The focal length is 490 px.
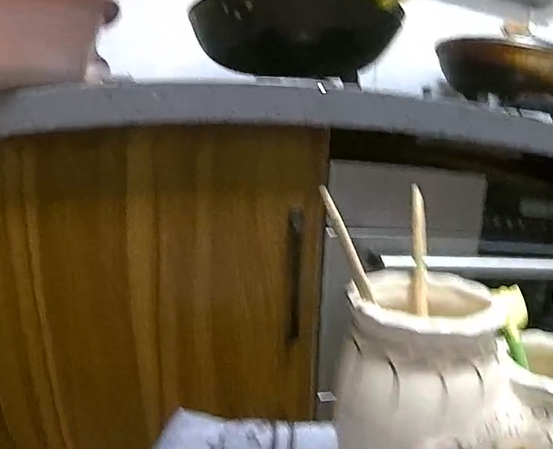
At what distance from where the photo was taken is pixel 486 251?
1.911ft

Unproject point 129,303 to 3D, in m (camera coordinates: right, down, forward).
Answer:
(-0.167, 0.081, 0.527)

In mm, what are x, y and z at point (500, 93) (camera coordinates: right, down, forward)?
(401, -263, 825)

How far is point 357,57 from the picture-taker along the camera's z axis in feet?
2.468

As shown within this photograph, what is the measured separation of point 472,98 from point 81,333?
2.623 feet

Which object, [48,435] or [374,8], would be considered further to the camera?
[374,8]

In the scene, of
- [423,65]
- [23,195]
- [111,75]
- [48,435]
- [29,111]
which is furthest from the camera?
[423,65]

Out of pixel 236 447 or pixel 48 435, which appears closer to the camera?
pixel 236 447

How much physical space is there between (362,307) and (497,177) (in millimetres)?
430

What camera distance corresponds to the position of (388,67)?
3.619ft

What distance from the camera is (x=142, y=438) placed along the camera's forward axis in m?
0.555

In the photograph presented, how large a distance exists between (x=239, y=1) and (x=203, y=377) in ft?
1.655

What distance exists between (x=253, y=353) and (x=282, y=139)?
0.246 m

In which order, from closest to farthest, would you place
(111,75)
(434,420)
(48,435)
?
(434,420) < (48,435) < (111,75)

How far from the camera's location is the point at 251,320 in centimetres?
55.1

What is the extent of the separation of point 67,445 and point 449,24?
118.1 centimetres

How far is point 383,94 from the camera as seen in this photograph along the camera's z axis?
501 millimetres

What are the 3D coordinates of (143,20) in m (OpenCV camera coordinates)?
(-0.308, -0.462, 1.000)

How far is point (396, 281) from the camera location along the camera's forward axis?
0.278 meters

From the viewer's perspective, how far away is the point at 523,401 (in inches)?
8.74

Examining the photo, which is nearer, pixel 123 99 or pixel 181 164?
pixel 123 99

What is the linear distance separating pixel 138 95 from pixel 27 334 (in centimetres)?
29.5

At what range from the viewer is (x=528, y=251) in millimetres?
591
